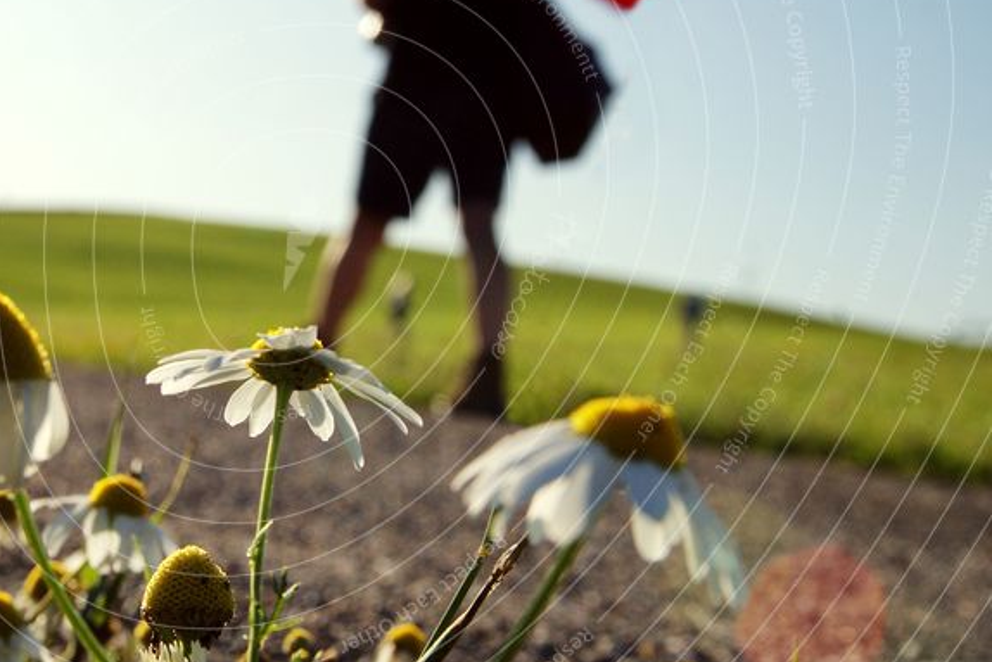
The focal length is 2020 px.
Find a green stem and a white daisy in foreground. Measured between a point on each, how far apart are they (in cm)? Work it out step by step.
Green stem: pixel (258, 552), depth: about 17.4 cm
White daisy in foreground: pixel (595, 472), depth: about 16.3 cm
Difference in the image plane: about 2.9 cm
Depth difference = 17.4 - 16.3 = 1.1 cm
Distance = sqrt(difference in the image plane^2 + depth difference^2) = sqrt(2.9^2 + 1.1^2) = 3.1 cm
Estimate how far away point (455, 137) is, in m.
0.242
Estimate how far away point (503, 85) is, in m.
0.236
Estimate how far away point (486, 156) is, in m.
0.242
